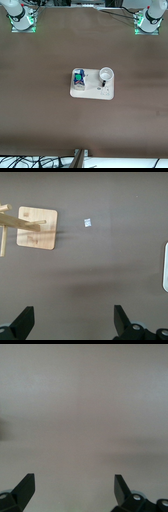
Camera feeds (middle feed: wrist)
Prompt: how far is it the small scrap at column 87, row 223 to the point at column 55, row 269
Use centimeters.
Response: Around 23.3cm.

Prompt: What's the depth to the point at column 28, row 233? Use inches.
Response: Close to 22.2in.

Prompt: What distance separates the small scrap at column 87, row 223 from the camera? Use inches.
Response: It's 21.7in away.

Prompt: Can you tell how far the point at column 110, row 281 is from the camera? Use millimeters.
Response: Roughly 569mm.

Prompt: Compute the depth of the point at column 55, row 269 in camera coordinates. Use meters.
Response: About 0.578m.

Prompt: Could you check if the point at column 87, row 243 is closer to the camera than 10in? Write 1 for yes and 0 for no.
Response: 0

